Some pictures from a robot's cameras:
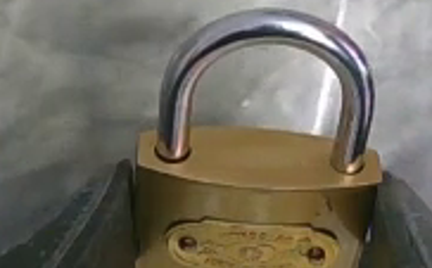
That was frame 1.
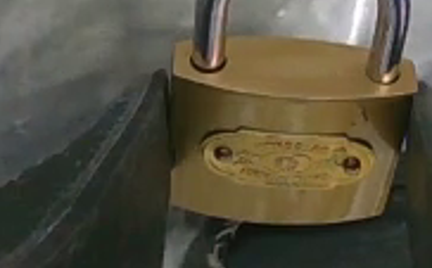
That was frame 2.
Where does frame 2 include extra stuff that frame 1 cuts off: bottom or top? Bottom.
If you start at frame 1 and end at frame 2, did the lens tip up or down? Down.
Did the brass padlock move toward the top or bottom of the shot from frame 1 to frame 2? Top.
